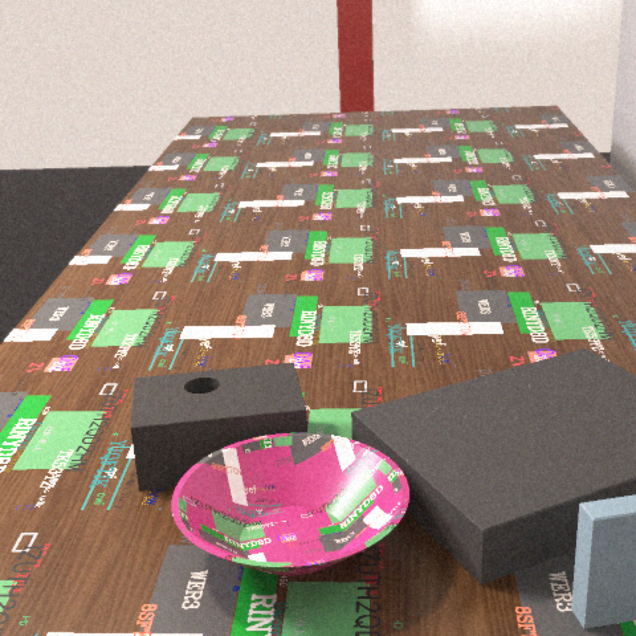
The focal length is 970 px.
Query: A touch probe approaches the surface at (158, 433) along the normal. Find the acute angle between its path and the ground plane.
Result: 0°
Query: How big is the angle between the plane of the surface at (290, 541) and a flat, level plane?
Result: 0°
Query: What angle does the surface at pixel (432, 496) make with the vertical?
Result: 1°
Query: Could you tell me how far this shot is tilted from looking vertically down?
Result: 67°
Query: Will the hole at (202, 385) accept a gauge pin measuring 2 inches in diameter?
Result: No
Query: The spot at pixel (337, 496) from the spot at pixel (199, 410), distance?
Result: 4 inches
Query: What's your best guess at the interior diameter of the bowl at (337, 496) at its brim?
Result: 5 inches
